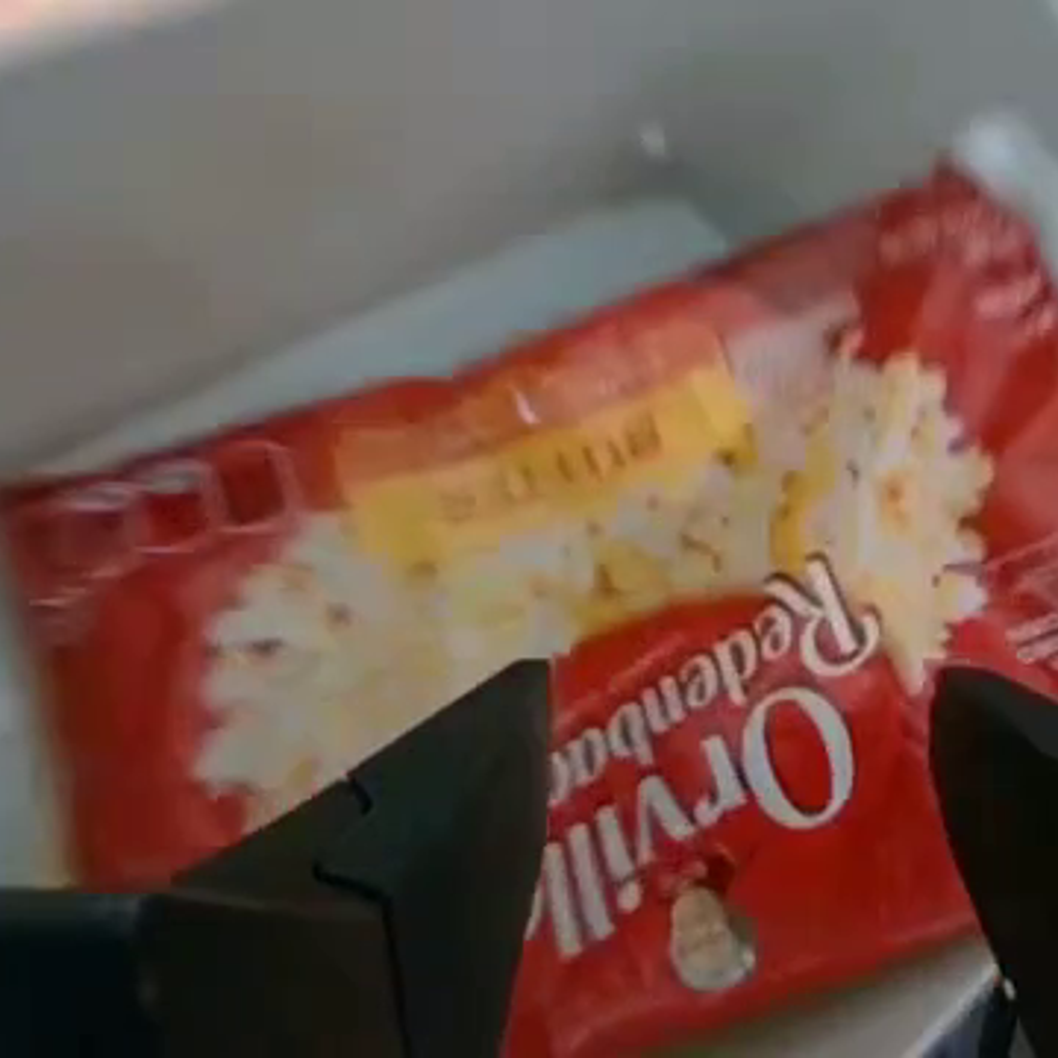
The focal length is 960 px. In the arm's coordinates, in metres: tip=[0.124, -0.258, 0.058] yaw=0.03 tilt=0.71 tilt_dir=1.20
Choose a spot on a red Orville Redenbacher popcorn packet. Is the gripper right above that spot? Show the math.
Red Orville Redenbacher popcorn packet: pixel (671, 648)
Spot straight below the gripper: (686, 709)
Gap right in the image ≈ -0.002 m
Gap up in the image ≈ 0.008 m
Image right, in the arm's axes = (cos(yaw), sin(yaw)) = (cos(0.03), sin(0.03)) = (1.000, 0.030)
Image up, in the arm's axes = (-sin(yaw), cos(yaw)) = (-0.030, 1.000)
Move = gap right × image right + gap up × image up = -0.002 × (1.000, 0.030) + 0.008 × (-0.030, 1.000) = (-0.002, 0.008) m
New position = tip + move = (0.124, -0.258) + (-0.002, 0.008) = (0.122, -0.250) m
Length of the move = √((-0.002)² + 0.008²) = 0.008 m
Lined up (within 0.02 m)? 0.008 < 0.02, so yes
